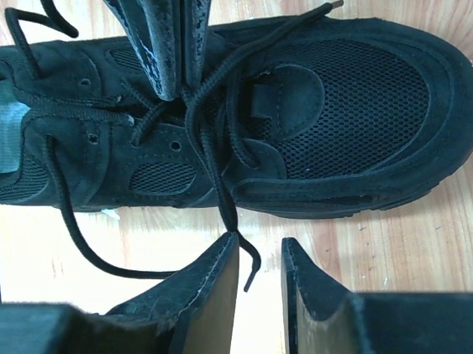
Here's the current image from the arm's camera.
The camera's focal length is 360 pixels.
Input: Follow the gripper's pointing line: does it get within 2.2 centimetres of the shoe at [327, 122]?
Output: No
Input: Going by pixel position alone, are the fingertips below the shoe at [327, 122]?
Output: Yes
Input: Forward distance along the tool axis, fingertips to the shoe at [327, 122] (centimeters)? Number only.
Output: 2.7
